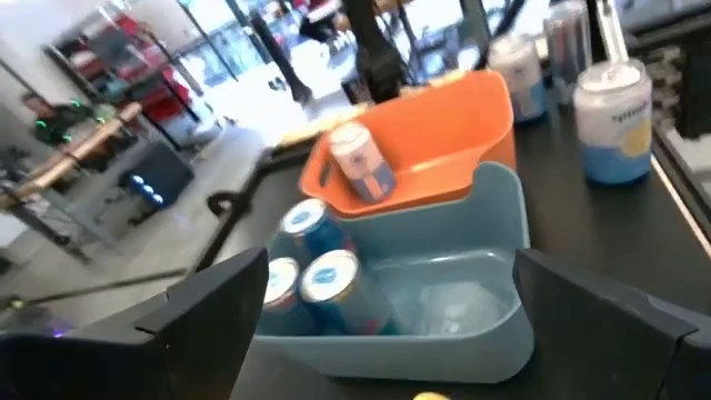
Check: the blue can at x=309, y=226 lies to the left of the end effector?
yep
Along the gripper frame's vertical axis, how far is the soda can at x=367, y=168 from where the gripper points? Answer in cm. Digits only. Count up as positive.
-8.0
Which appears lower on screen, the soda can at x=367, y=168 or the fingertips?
the fingertips
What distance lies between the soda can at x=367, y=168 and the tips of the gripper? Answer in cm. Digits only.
43.9
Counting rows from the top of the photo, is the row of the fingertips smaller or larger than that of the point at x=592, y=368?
smaller
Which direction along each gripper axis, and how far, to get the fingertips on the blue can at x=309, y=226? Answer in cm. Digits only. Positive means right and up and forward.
[-6.4, -9.8, 25.7]
